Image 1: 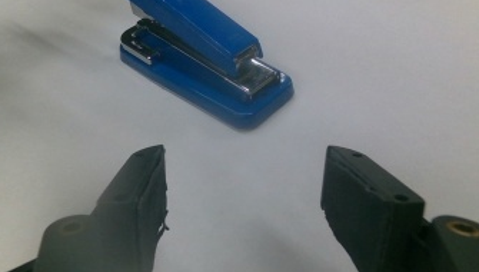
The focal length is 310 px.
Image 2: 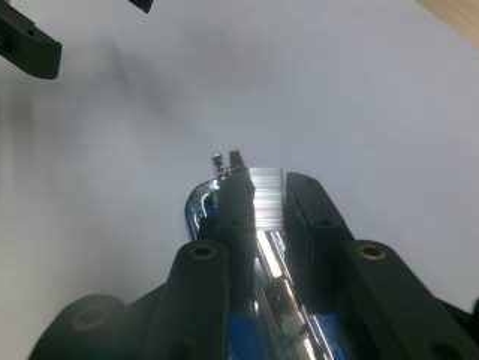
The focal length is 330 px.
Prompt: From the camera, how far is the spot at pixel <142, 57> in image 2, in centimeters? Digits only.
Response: 28.7

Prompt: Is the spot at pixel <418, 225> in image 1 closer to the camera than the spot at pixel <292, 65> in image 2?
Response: yes

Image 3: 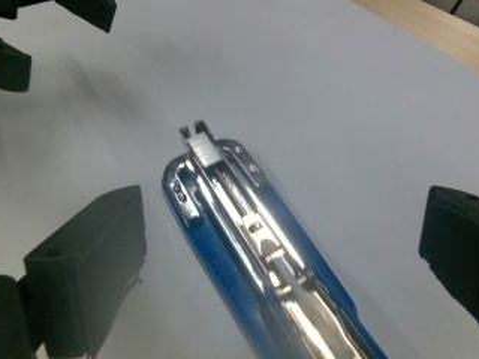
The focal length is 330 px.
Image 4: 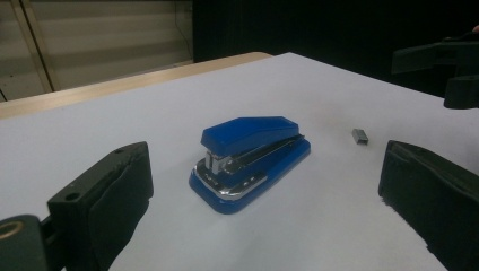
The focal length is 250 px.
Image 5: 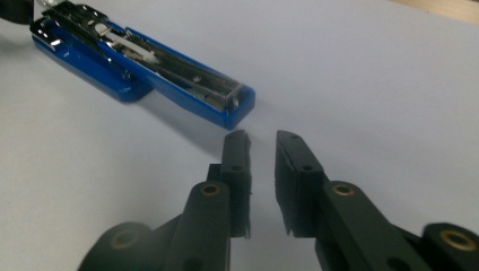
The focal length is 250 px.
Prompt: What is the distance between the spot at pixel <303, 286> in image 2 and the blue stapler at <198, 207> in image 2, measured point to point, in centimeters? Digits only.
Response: 10.3

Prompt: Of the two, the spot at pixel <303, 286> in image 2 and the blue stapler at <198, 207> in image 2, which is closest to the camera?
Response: spot at pixel <303, 286> in image 2

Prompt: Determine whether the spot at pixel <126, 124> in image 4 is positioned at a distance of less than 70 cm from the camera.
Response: yes

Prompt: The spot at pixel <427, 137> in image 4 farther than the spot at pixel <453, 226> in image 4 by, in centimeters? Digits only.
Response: 27.0

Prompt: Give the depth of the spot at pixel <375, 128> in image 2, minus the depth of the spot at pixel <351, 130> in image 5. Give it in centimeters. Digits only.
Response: 6.5

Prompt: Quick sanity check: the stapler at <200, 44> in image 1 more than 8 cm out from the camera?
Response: yes

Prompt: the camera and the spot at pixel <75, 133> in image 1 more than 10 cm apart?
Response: yes

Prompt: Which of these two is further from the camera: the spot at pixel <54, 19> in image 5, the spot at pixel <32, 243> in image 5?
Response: spot at pixel <54, 19> in image 5

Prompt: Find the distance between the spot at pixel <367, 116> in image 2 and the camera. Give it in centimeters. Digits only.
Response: 23.0

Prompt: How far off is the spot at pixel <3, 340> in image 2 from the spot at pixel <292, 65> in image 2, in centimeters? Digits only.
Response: 25.9

